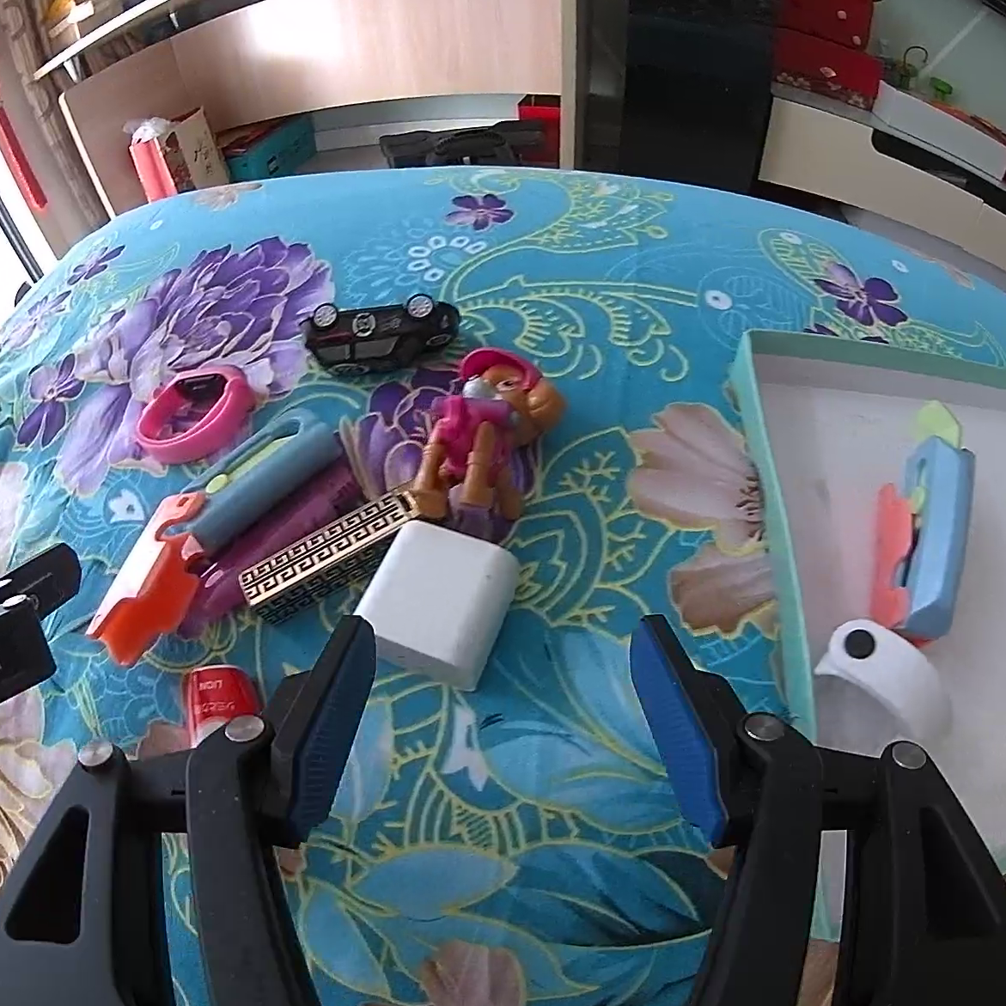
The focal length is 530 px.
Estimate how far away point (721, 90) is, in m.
0.810
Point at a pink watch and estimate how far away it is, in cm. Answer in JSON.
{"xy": [216, 394], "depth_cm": 23.4}
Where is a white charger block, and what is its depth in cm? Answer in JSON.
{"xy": [441, 592], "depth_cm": 15.5}
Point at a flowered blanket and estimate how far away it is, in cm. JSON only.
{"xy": [503, 860], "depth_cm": 13.0}
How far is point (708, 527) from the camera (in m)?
0.188
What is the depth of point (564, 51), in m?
0.639
